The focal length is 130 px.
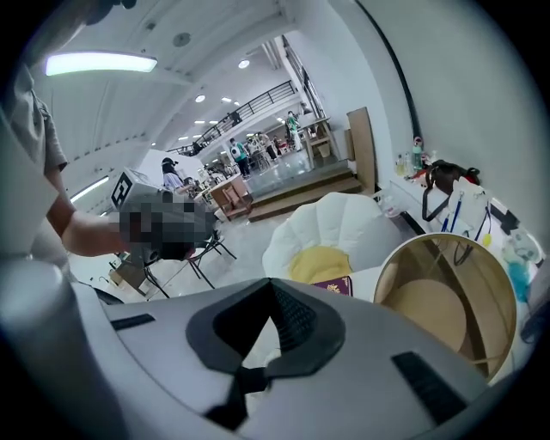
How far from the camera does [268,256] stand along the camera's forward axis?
3.253 ft

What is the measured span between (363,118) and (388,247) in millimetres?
1431

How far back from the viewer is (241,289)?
87 mm

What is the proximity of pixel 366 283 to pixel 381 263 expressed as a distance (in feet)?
0.38

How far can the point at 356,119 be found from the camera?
122.6 cm

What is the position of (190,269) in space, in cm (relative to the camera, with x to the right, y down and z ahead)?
(-135.3, 88.4, 185.6)

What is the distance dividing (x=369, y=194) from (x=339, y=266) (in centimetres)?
131.3

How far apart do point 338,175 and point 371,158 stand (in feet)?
2.22

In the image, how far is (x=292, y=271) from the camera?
0.85 m

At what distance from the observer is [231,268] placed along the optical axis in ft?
4.91

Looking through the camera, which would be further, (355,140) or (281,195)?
(281,195)

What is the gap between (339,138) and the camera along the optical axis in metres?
1.90

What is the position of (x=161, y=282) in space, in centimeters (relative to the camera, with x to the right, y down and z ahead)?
(-212.1, 126.8, 187.4)

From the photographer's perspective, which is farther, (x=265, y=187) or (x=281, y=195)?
(x=265, y=187)

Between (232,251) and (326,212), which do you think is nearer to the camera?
(326,212)

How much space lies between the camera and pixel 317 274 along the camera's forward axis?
28.80 inches

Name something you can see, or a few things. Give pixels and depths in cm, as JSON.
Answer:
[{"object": "book", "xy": [334, 286], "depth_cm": 53.8}, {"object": "sofa", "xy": [331, 224], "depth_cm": 88.1}, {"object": "table", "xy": [365, 281], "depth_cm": 49.1}]

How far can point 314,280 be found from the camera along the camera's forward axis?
0.71 meters
